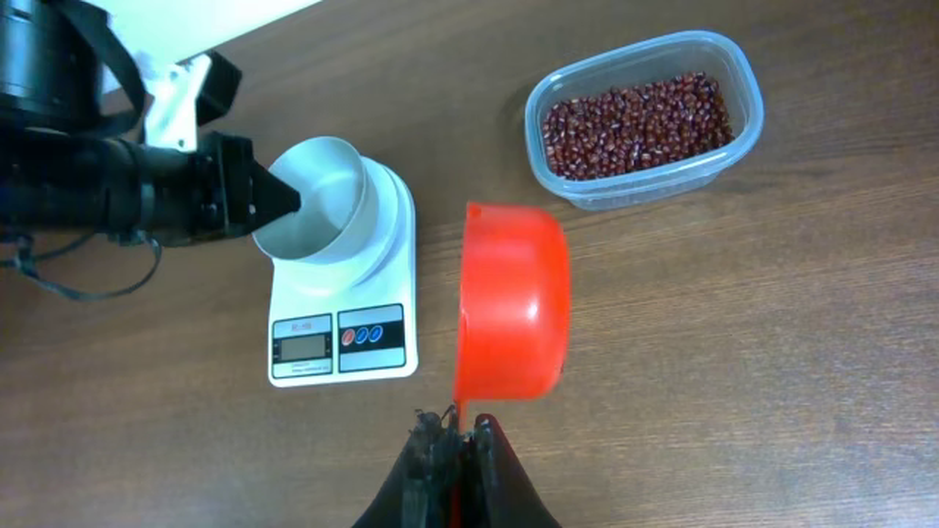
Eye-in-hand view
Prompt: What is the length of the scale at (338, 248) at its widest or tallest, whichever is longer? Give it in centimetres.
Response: 21.9cm

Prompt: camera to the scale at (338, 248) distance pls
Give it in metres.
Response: 0.399m

